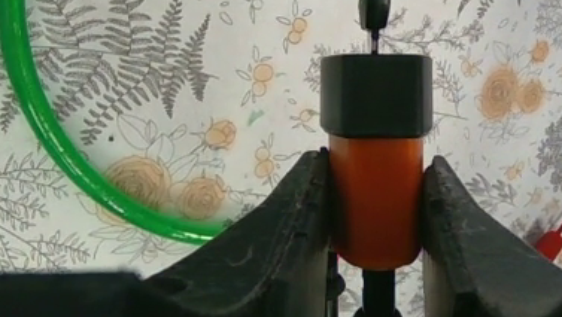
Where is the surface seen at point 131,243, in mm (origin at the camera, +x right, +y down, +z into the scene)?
(-81, 46, 382)

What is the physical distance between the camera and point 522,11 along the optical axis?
1.577ft

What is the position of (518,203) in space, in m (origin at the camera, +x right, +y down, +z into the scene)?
(0.209, 0.040, 0.548)

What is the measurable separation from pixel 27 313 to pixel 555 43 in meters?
0.55

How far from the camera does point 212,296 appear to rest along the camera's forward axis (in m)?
0.07

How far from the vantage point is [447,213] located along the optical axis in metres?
0.10

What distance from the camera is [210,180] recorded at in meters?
0.39

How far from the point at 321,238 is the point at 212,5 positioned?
0.870ft

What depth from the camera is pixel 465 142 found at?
49.2cm

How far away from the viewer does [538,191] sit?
0.56 meters

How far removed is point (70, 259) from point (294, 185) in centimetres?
27.6

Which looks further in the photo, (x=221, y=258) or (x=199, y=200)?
(x=199, y=200)

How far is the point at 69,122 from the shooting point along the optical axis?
0.34 metres

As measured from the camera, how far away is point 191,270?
8.6 cm

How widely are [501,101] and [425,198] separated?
15.94 inches

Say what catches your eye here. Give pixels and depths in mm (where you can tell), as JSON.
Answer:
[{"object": "lock", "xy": [374, 206], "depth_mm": 128}, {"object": "green cable", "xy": [17, 20]}]

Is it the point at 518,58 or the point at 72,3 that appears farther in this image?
the point at 518,58

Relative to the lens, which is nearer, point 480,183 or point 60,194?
point 60,194
